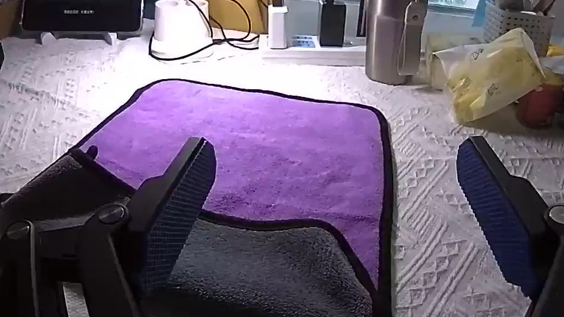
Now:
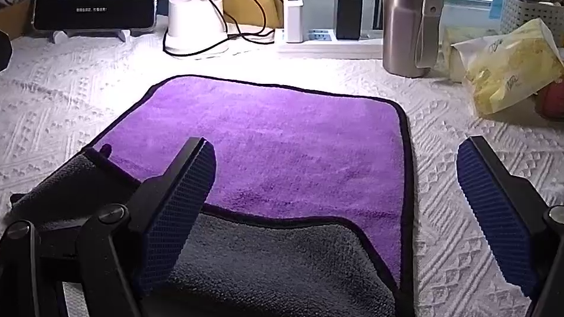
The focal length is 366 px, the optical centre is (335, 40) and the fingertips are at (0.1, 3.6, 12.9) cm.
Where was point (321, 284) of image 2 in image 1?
[301, 284]
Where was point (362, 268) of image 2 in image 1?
[341, 269]
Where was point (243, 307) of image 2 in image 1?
[224, 306]
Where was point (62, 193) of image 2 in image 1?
[50, 193]
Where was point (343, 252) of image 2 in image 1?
[322, 253]
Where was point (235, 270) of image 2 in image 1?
[217, 269]
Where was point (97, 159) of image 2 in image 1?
[84, 159]
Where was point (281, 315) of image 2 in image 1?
[261, 313]
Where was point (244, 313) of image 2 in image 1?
[225, 311]
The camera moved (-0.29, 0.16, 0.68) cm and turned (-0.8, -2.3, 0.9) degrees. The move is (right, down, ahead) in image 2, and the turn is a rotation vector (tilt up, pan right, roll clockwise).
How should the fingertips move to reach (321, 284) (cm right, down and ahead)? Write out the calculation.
Match in image 1: (301, 284)
Lens distortion: too large to triangulate
Estimated depth ~ 17.7 cm
Right of the camera ~ -0.8 cm
Down from the camera ~ 14.1 cm
Offset = (right, down, depth) - fingertips = (-0.8, 14.1, 17.7) - (0.1, 3.6, 12.9) = (-0.9, 10.5, 4.8) cm
Between the fingers? no
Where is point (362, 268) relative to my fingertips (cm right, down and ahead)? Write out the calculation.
Match in image 1: (341, 269)
Lens distortion: too large to triangulate
Estimated depth ~ 17.8 cm
Right of the camera ~ 1.6 cm
Down from the camera ~ 13.0 cm
Offset = (right, down, depth) - fingertips = (1.6, 13.0, 17.8) - (0.1, 3.6, 12.9) = (1.5, 9.4, 4.9) cm
Between the fingers? no
